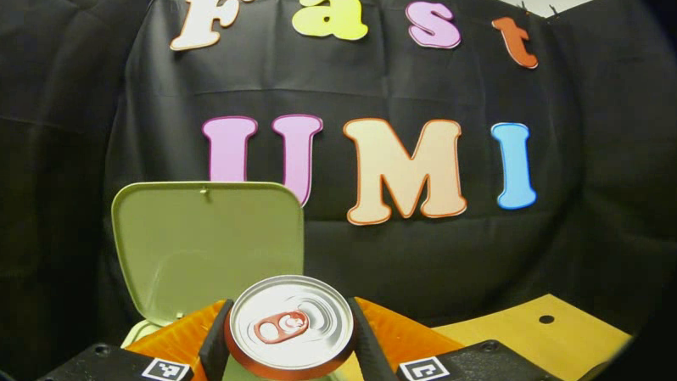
Do you think the pop can @ (289,326) or the spot at (456,248) is closer to the camera?
the pop can @ (289,326)

Please report the distance between the lens and the spot at (450,350). Measure in centimeters.
8.1 cm

Estimate the distance between the camera and the spot at (282,45). Measure in centimeters.
66.0 cm

